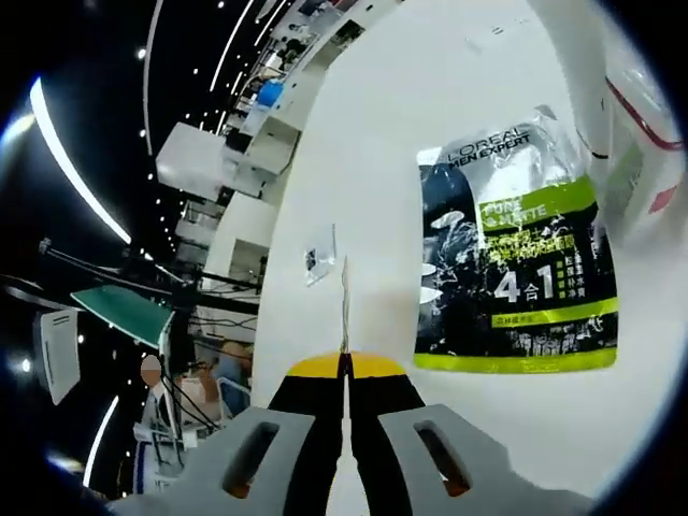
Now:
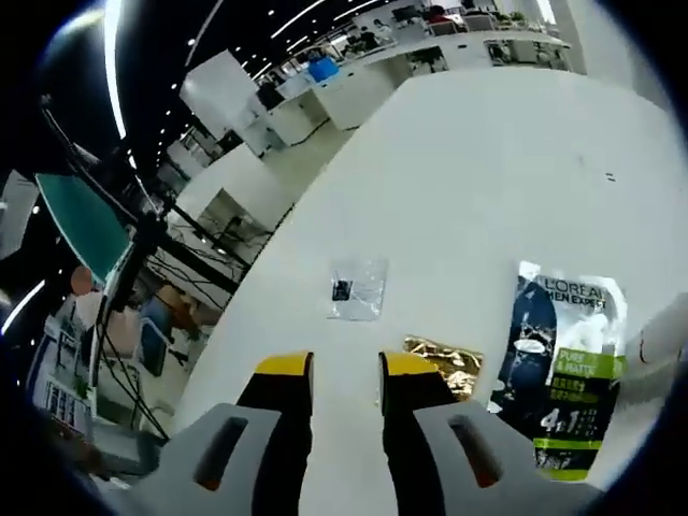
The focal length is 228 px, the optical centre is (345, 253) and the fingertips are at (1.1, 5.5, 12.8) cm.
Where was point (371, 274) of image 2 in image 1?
[324, 237]
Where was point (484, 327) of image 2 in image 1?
[403, 227]
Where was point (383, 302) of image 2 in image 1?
[336, 252]
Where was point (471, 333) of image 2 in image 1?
[394, 239]
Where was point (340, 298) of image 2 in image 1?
[311, 266]
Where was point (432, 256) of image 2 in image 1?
[357, 197]
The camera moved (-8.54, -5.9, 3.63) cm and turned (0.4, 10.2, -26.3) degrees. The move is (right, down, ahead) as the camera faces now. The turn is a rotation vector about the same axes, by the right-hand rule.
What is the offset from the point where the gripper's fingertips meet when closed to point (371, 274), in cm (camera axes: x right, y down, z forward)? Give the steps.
Same point in image 1: (324, 237)
Lens distortion: small
With the camera's turn undone = (324, 237) rotated by (-0.4, -10.2, 26.3) degrees = (293, 221)
Parallax in x = 293 - 371 = -78 px
Pixels from centre = 293 - 345 = -52 px
Depth = (focal length * move right - pixels from centre * move ahead) / parallax = (228 * (-8.54) - (-52) * 3.63) / (-78) = (-1947.12 - (-188.76)) / (-78) = -1758.36 / (-78) = 22.5 cm
Right of the camera = (x - centre x) * depth / focal length = (371 - 345) * 22.5 / 228 = 2.6 cm
Down from the camera = (y - centre y) * depth / focal length = (274 - 253) * 22.5 / 228 = 2.1 cm
Offset = (right, down, depth) - fingertips = (2.6, 2.1, 22.5) - (1.1, 5.5, 12.8) = (1.5, -3.4, 9.7) cm
Is that point where the fingertips would close? no
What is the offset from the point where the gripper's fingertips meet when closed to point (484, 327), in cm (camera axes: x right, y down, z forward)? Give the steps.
Same point in image 1: (403, 227)
Lens distortion: too large to triangulate
Depth by eye ~ 14.3 cm
Right of the camera ~ 10.5 cm
Down from the camera ~ 5.6 cm
Offset = (right, down, depth) - fingertips = (10.5, 5.6, 14.3) - (1.1, 5.5, 12.8) = (9.4, 0.1, 1.5) cm
Is that point where the fingertips would close? no
